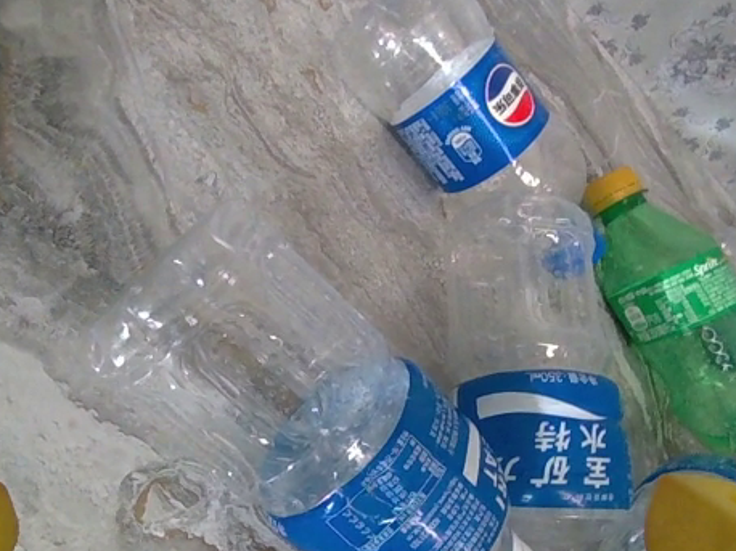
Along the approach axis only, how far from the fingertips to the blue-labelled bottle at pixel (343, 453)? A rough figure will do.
Roughly 6 cm
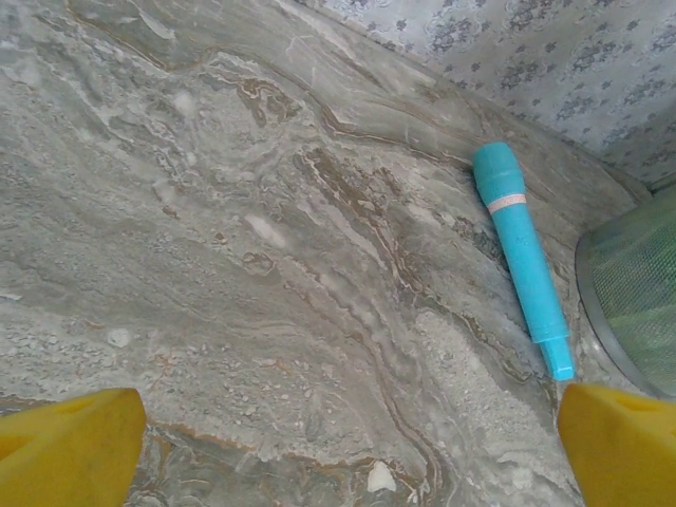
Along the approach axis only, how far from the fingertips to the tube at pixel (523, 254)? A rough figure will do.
Roughly 29 cm
